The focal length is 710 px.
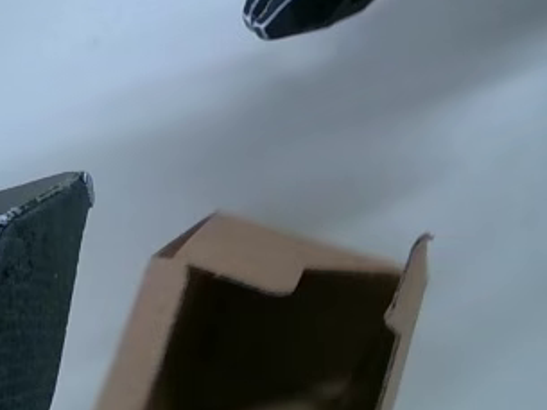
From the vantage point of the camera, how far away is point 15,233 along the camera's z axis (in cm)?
7.5

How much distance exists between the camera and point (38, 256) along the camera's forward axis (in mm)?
81

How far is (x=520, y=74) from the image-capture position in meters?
0.273

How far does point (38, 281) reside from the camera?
0.081 m

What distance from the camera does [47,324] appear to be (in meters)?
0.084
